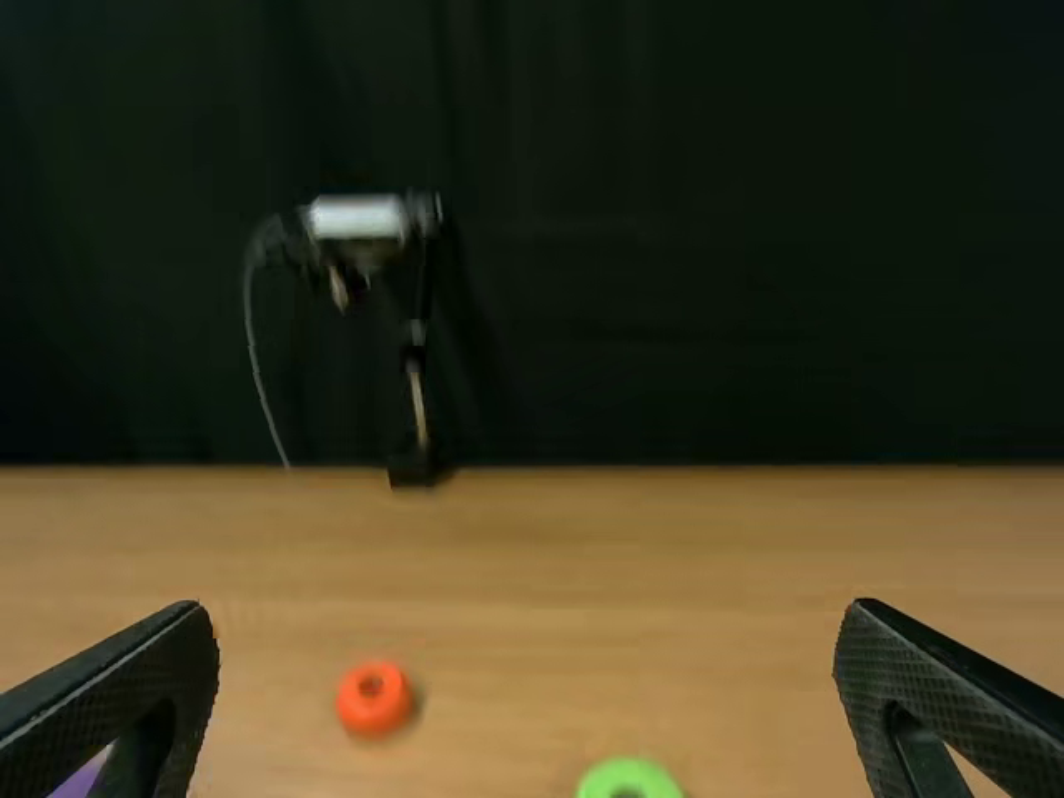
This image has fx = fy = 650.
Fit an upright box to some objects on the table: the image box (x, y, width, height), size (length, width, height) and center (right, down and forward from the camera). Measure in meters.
orange ring: [336, 662, 78, 74]; [0.041, 0.035, 0.021]; [-0.089, 0.175, 0.367] m

